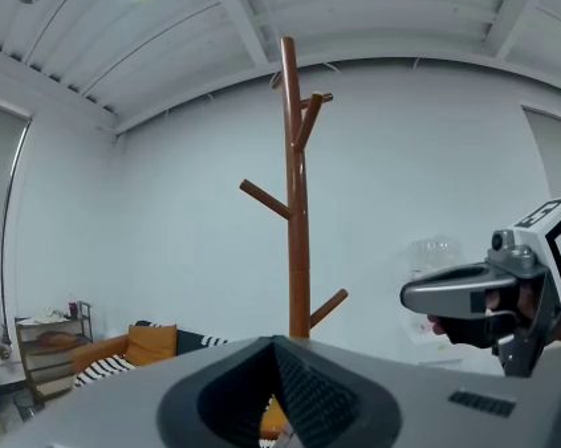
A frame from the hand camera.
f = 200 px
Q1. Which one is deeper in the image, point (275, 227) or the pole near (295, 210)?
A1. point (275, 227)

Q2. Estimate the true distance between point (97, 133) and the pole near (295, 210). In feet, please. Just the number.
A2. 9.1

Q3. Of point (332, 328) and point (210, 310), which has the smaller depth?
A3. point (332, 328)

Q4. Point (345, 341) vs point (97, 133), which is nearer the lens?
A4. point (345, 341)

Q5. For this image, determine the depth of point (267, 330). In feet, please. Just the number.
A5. 4.0

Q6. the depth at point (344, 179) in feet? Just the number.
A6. 4.2

